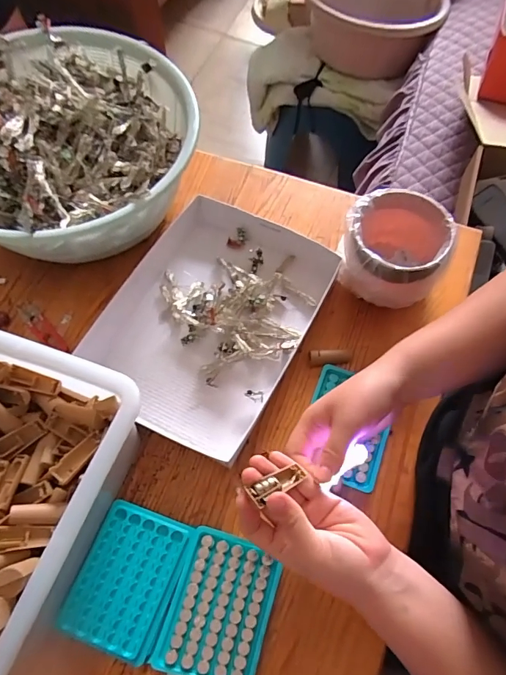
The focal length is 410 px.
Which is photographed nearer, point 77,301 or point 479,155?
point 77,301

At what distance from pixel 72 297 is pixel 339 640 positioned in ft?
1.666

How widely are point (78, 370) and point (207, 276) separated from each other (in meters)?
0.227

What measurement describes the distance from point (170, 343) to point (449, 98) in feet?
2.540

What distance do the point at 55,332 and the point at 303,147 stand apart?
104.4cm

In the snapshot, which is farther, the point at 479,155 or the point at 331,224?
the point at 479,155

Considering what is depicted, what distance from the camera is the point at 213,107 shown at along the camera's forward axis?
5.107 ft

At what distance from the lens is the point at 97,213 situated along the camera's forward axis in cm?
49.8

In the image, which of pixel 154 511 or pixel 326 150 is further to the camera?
pixel 326 150

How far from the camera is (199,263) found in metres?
0.577

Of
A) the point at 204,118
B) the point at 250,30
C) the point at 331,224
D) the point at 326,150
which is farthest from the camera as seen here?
the point at 250,30

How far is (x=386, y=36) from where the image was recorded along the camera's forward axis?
102.7 centimetres

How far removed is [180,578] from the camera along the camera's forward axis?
0.372 m

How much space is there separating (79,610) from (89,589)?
1.9 cm

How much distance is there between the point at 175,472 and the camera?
439mm

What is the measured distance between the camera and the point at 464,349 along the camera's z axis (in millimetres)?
362

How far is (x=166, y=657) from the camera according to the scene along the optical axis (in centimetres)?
33.9

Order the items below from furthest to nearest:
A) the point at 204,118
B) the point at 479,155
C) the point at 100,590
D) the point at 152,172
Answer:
the point at 204,118 > the point at 479,155 > the point at 152,172 > the point at 100,590

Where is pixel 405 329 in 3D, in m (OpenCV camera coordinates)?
(0.194, -0.003, 0.515)

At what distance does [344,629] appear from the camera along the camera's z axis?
347 mm

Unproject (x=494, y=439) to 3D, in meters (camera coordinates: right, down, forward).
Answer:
(0.180, 0.078, 0.284)

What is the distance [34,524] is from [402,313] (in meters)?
0.458

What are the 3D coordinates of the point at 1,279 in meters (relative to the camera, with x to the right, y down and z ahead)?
(-0.319, -0.063, 0.571)
